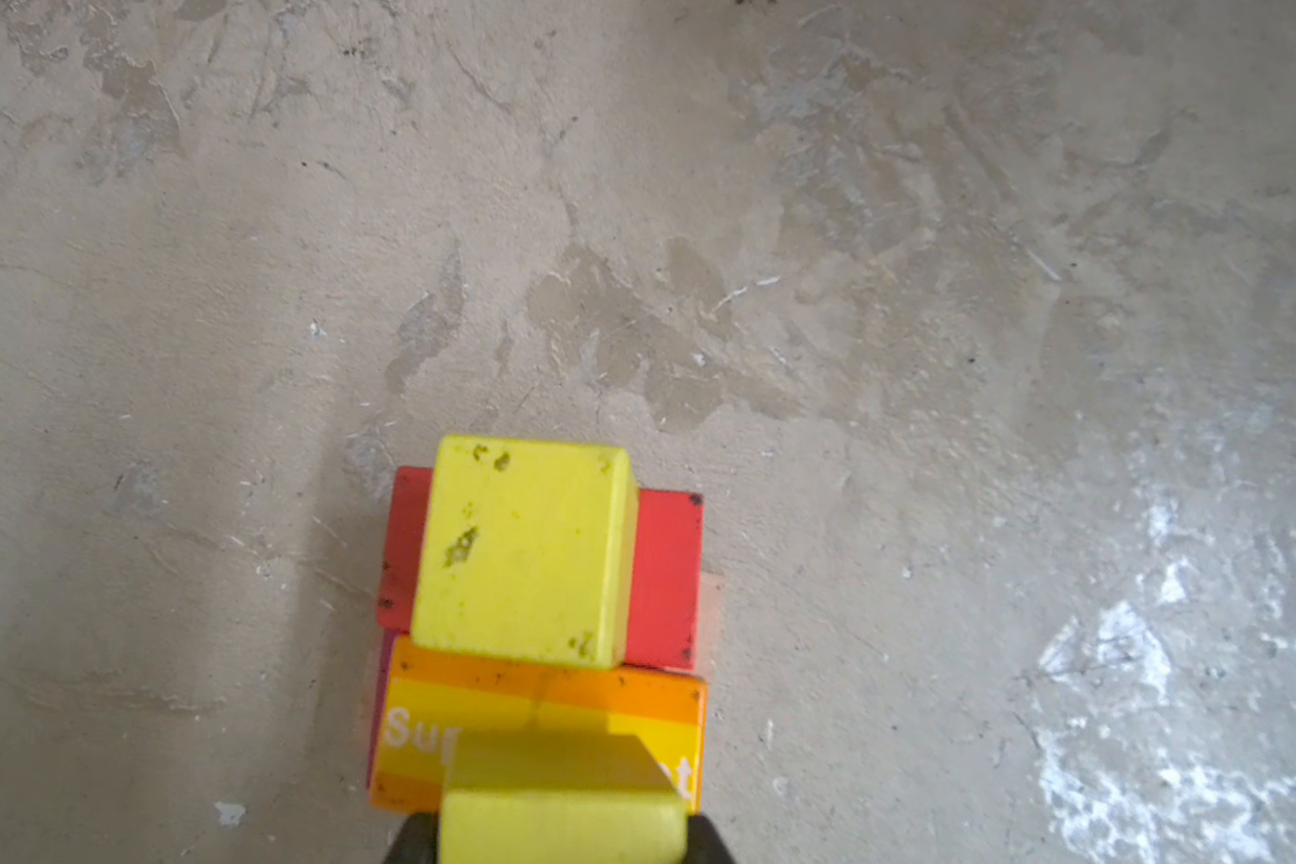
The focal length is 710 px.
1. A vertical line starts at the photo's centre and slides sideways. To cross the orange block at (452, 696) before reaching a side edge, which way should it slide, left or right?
left
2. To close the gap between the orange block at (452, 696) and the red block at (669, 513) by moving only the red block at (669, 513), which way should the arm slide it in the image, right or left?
left
